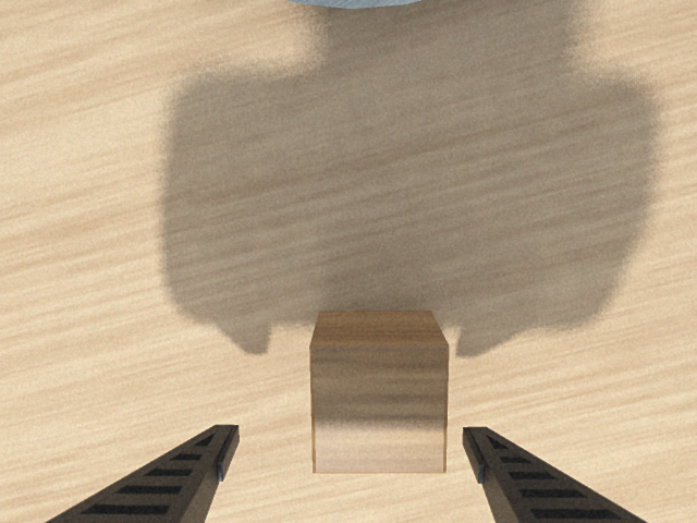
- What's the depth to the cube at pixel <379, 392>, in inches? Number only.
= 5.3
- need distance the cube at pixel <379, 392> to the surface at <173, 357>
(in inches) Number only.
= 3.0
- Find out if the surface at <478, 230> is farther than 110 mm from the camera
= Yes.
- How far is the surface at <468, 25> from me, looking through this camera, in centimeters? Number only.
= 15.2
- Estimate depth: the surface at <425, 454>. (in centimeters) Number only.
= 13.7
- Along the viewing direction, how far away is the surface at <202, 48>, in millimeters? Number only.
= 155
